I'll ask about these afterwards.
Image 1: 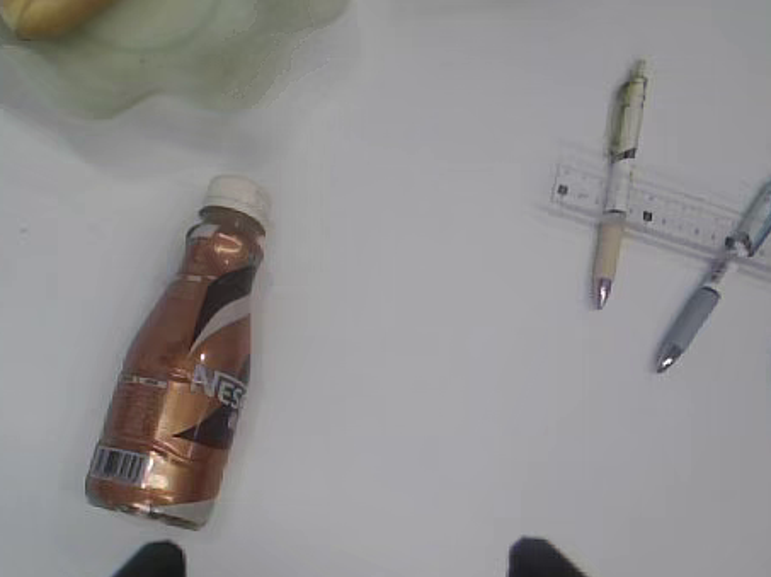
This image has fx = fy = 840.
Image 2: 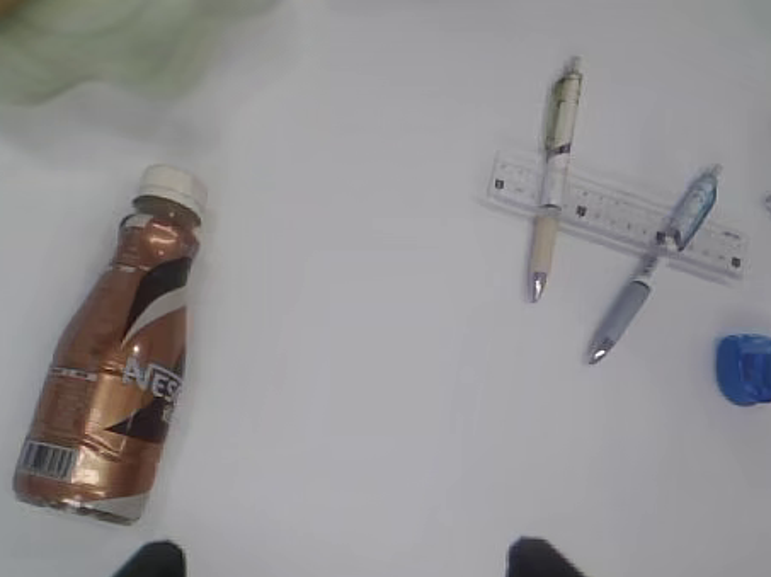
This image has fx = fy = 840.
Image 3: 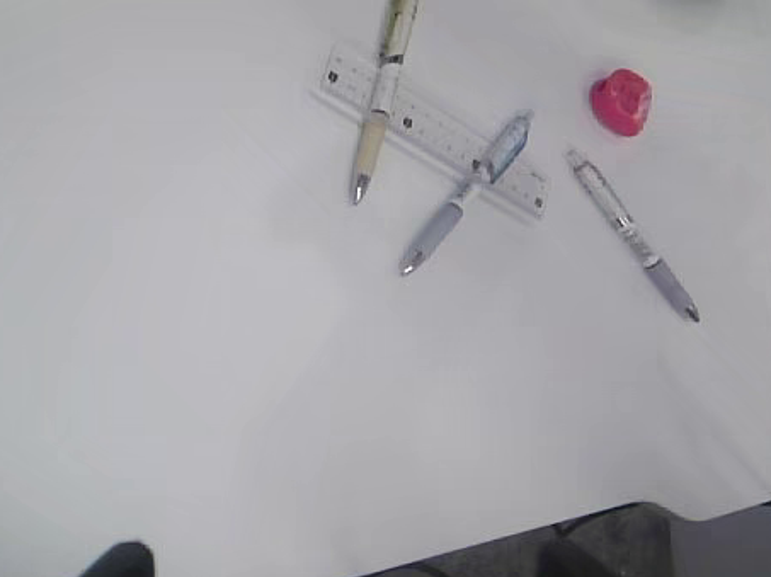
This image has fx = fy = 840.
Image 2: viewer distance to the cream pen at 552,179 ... 47.1cm
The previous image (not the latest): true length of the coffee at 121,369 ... 15.6cm
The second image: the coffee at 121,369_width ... 5.3cm
